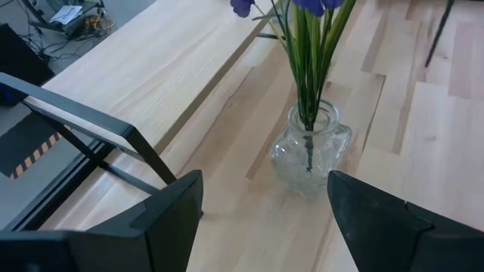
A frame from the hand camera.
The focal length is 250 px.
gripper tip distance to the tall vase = 130 millimetres
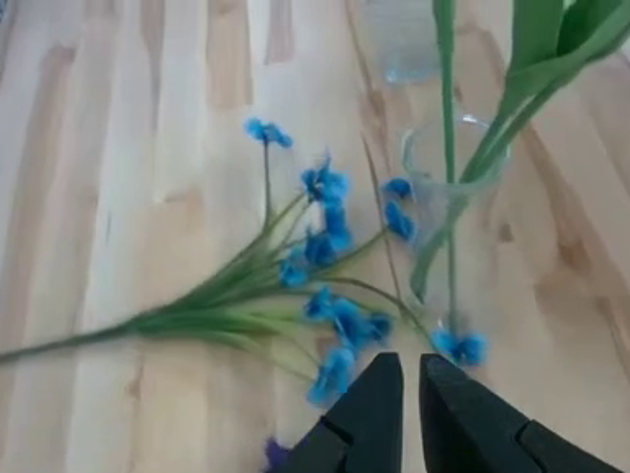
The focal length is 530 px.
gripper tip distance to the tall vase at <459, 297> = 246 millimetres
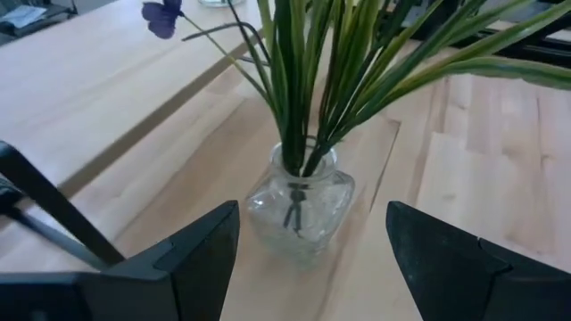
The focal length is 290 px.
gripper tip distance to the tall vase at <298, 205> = 91 millimetres
